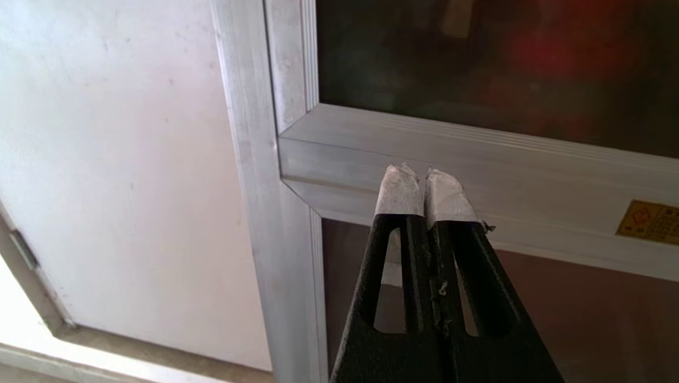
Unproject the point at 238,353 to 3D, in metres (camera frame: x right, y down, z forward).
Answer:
(-0.208, 0.335, 1.012)

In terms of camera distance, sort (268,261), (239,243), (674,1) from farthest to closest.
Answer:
(239,243), (268,261), (674,1)

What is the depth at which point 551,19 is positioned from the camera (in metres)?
0.267

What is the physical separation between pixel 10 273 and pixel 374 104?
97.4cm

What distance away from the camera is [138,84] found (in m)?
0.655

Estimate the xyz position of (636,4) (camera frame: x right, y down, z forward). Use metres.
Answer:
(0.161, -0.102, 0.252)

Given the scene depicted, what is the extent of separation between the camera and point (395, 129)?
326 mm

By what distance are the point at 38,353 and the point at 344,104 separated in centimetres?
121.4

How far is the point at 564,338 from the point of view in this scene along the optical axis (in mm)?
395

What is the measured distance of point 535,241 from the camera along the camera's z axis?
1.128 ft

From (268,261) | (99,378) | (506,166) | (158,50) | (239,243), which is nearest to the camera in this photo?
(506,166)

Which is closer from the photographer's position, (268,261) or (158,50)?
(268,261)

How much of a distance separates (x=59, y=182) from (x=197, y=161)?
0.930ft

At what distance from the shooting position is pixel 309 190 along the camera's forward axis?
1.240 ft

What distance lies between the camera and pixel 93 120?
71.7cm

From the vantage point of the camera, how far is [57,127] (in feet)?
2.452

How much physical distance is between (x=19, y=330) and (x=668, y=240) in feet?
4.271

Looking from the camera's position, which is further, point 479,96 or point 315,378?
point 315,378

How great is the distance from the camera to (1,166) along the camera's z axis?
0.847 meters

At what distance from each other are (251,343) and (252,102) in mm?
734

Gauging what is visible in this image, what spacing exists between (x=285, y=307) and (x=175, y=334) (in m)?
0.649

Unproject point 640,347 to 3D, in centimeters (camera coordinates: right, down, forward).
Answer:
(24.9, 12.9, 37.6)

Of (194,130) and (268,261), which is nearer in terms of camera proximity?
(268,261)
